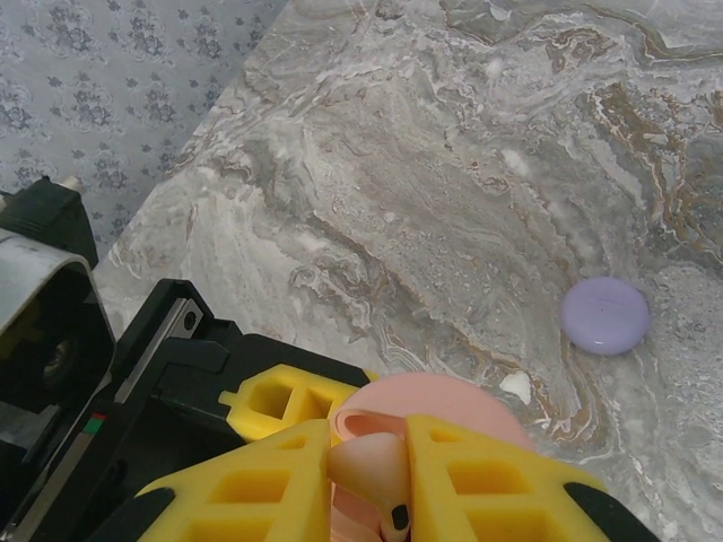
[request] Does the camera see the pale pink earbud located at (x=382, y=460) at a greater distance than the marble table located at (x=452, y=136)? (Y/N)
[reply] N
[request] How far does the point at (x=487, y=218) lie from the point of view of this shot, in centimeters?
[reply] 35.0 centimeters
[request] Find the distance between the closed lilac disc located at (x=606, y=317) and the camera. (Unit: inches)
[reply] 10.5 inches
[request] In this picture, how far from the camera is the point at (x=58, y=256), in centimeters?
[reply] 6.7 centimeters
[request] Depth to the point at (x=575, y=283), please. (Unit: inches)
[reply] 11.8 inches
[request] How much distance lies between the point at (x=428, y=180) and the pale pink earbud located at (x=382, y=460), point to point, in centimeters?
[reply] 33.4 centimeters
